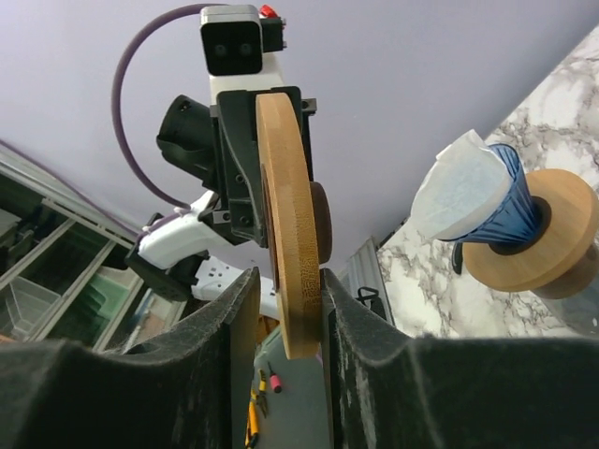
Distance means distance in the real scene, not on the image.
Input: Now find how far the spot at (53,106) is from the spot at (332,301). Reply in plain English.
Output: About 32.9 inches.
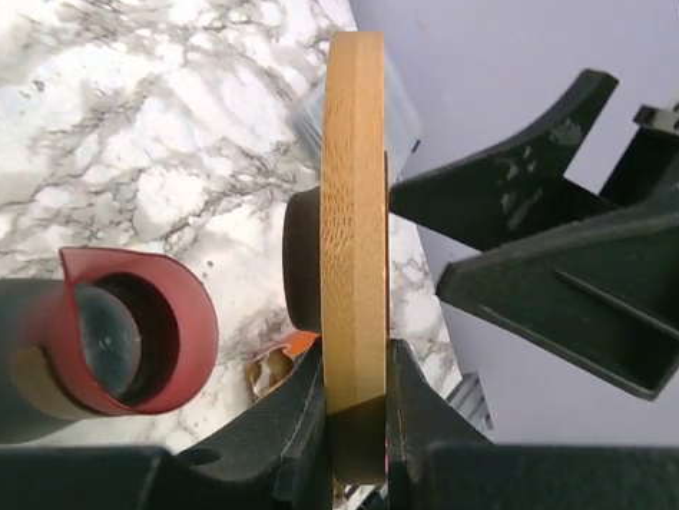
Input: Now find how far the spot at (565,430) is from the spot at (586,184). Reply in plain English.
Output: About 13.7 inches.
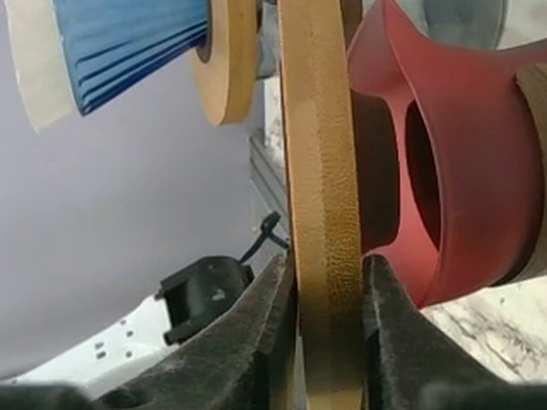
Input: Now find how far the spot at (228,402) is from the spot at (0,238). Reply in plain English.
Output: About 32.4 inches.
